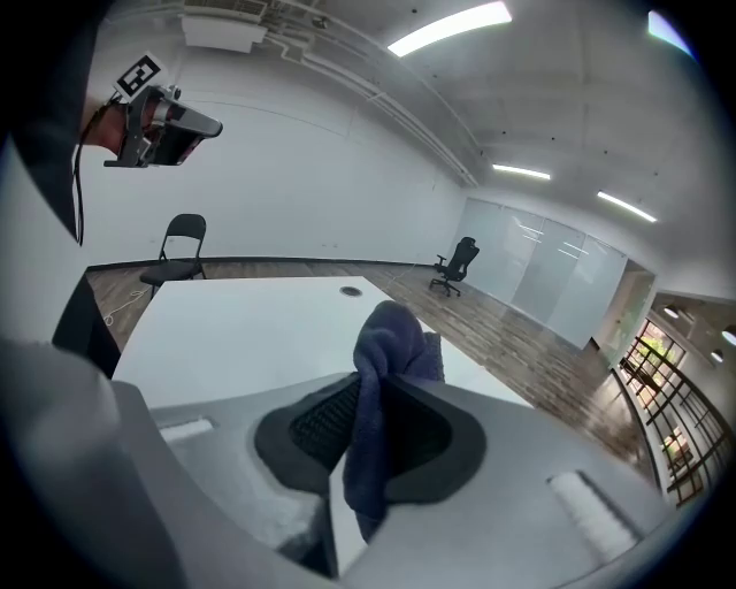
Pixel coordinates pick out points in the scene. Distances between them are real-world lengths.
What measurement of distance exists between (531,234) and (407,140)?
124.86 inches

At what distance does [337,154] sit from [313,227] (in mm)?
1130

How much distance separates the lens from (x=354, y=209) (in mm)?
2691

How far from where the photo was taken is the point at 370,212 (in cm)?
287.0

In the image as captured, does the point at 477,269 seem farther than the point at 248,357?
Yes

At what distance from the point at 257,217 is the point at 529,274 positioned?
504.4 cm

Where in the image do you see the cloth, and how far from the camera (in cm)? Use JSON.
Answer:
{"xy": [390, 346], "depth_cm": 9.7}

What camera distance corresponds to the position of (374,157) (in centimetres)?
239.4

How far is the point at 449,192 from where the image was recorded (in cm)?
366.7

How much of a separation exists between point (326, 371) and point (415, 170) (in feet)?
12.240

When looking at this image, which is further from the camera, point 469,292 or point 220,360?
point 469,292

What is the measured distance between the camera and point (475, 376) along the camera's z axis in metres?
0.262

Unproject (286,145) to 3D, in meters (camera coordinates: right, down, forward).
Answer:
(-1.106, -1.859, 1.700)

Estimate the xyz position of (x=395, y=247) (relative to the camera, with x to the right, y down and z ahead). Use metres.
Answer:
(0.451, -0.897, 3.552)

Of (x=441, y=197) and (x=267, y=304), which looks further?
(x=441, y=197)

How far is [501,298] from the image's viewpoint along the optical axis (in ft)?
11.429

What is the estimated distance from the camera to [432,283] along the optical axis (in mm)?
3189

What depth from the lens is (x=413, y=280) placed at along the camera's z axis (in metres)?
3.206
